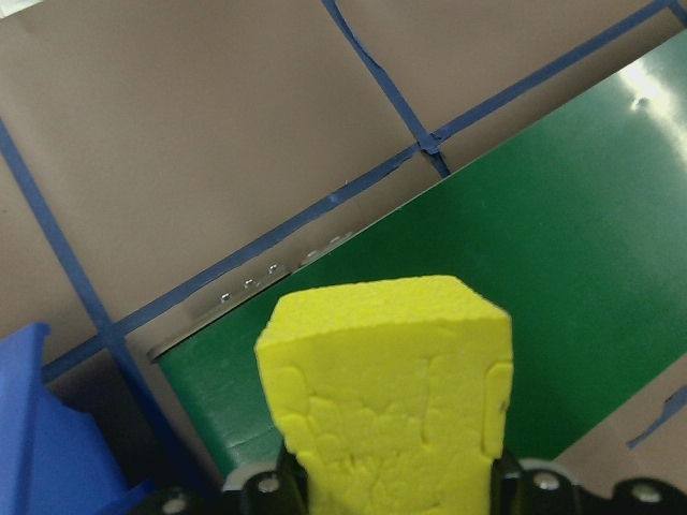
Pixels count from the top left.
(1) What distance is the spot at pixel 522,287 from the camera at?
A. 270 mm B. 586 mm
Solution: A
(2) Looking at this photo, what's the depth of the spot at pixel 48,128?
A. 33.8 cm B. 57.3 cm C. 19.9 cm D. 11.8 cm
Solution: A
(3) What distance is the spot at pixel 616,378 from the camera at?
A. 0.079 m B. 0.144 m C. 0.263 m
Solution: C
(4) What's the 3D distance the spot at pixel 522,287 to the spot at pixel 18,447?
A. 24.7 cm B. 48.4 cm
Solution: A
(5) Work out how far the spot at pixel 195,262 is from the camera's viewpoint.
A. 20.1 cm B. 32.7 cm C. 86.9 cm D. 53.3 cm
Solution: B
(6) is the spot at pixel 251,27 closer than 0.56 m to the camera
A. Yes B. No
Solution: A
